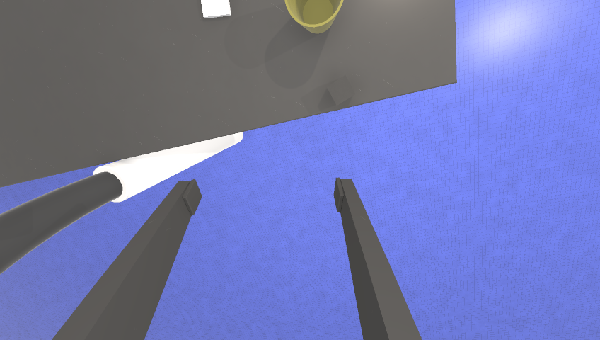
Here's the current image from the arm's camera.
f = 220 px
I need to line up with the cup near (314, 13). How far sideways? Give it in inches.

Right by 2.0 inches.

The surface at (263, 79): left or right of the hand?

Left.

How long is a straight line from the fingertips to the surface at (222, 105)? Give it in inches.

13.9 inches.

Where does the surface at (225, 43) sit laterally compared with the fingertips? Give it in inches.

Left by 4.1 inches.

